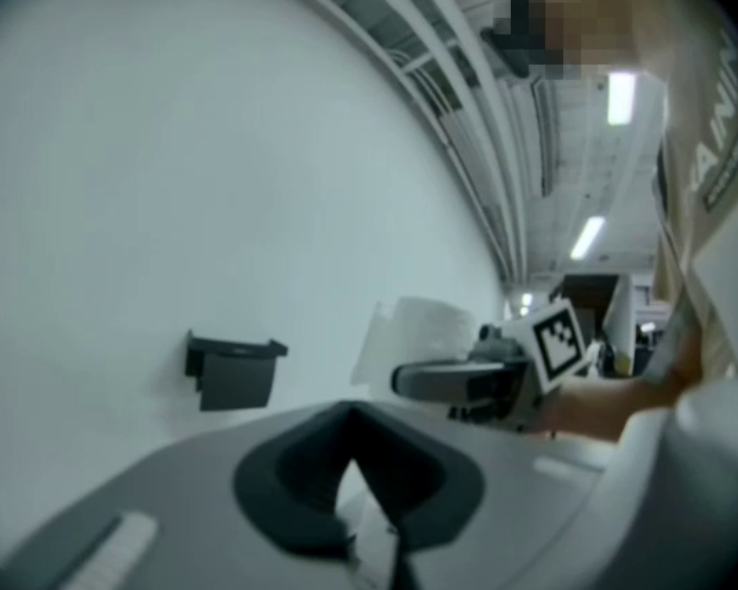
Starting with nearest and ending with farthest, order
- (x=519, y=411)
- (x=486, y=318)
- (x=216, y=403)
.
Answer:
(x=519, y=411)
(x=216, y=403)
(x=486, y=318)

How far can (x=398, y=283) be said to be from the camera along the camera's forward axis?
0.85m

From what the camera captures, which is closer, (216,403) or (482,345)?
(482,345)

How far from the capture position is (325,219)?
1.845 ft

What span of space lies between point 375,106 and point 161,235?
3.199ft

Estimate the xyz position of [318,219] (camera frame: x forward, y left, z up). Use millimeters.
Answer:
(544, 137, 211)

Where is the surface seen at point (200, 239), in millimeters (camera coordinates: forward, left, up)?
(324, 326, 110)

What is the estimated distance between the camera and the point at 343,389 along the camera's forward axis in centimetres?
62.1

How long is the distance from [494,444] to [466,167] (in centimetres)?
201.0

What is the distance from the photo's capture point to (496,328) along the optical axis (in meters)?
0.21

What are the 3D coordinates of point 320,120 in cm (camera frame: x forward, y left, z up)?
(53.2, 14.3, 55.5)

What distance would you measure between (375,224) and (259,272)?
1.499 feet

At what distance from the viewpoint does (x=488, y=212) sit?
2.07 metres

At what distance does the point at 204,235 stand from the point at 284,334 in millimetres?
283

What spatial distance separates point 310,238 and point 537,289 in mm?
4781

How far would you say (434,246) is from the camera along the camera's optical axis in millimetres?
1140

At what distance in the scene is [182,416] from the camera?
28.4 cm

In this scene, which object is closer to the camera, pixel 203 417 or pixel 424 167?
pixel 203 417

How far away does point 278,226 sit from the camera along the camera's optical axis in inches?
17.90

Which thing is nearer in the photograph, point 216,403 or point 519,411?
point 519,411

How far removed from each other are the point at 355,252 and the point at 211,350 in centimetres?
49.6

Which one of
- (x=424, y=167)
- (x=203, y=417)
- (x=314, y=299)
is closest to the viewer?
(x=203, y=417)

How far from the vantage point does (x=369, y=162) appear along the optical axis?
0.71m
